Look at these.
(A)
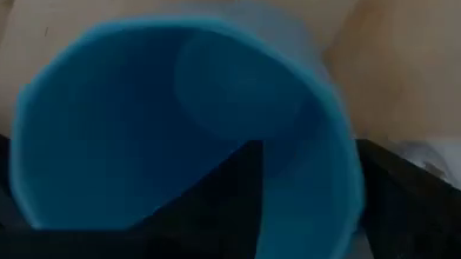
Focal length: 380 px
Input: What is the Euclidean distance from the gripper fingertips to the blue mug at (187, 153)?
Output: ~6.4 centimeters
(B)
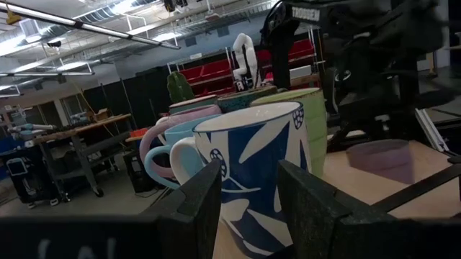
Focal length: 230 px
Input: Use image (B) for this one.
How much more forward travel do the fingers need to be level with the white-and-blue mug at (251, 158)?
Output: ~3.2 centimeters
